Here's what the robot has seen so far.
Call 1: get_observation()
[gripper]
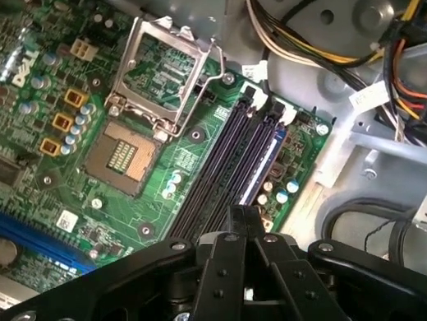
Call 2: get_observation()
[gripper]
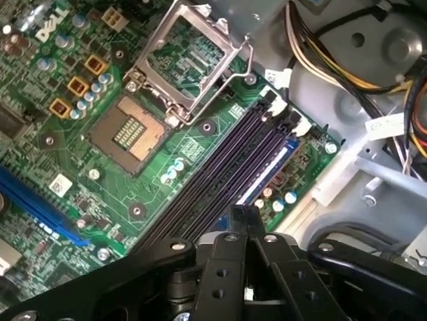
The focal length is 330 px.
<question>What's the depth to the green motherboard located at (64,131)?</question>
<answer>21.7 cm</answer>
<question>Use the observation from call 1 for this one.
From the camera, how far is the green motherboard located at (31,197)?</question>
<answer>22.1 cm</answer>
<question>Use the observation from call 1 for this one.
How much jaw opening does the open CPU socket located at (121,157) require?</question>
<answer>4.2 cm</answer>
